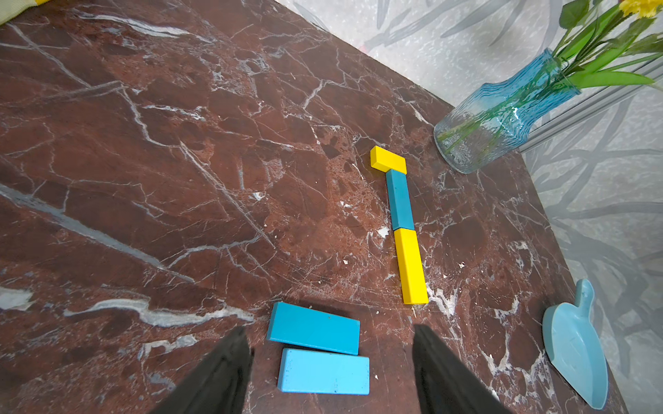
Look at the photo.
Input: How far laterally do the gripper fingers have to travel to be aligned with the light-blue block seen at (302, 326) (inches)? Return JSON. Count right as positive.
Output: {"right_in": -1.0}
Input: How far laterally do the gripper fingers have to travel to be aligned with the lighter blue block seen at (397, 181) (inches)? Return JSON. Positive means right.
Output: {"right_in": 4.1}
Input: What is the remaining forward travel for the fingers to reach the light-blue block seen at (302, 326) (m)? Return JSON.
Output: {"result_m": 0.081}
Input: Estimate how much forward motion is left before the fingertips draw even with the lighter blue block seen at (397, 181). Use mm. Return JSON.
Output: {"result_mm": 269}
